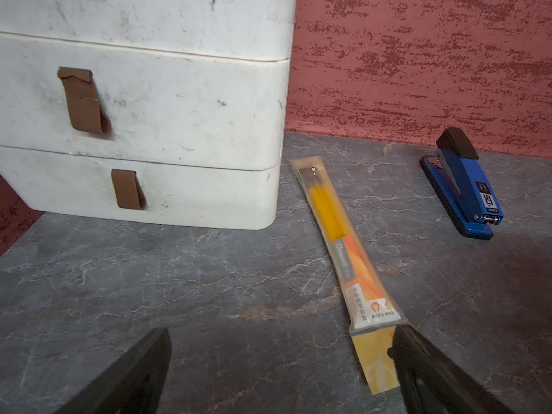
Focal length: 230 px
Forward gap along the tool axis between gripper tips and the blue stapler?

23.0cm

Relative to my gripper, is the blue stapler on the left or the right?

right

